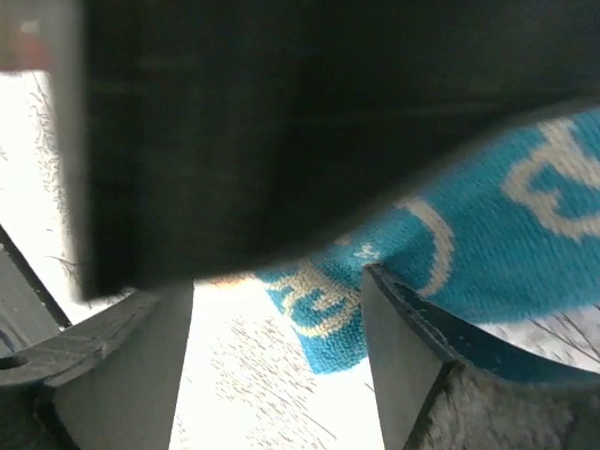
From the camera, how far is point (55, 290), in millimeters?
About 265 millimeters.

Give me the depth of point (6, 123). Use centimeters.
I'd estimate 25.2 centimeters.

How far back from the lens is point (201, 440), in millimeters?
Maybe 227 millimeters.

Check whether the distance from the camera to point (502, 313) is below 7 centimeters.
No

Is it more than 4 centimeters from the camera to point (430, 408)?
Yes

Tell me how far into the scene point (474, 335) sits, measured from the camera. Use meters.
The camera is 0.091 meters from point (474, 335).

